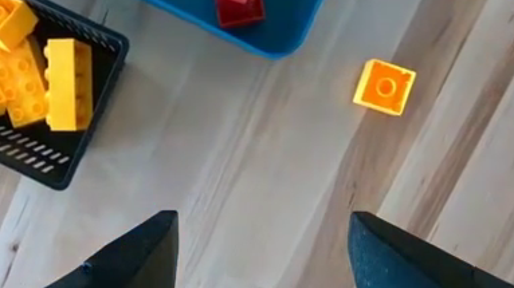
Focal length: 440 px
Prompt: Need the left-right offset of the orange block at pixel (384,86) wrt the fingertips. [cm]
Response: 10.0cm right.

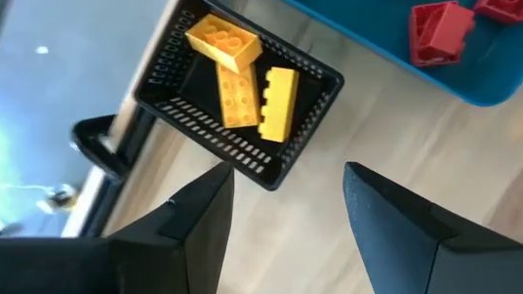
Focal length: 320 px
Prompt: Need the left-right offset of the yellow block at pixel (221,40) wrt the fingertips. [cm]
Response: 5.0cm left.

